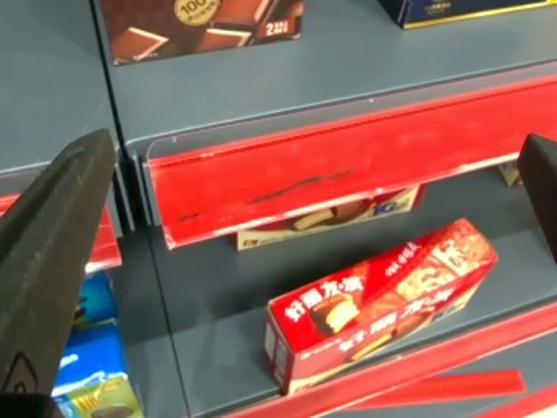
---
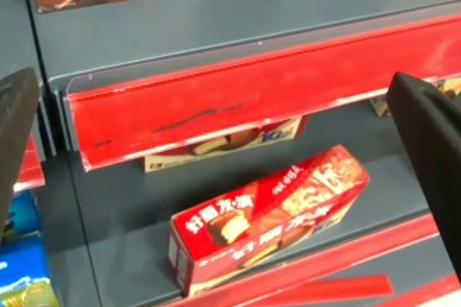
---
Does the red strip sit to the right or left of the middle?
right
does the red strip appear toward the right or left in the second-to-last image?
right
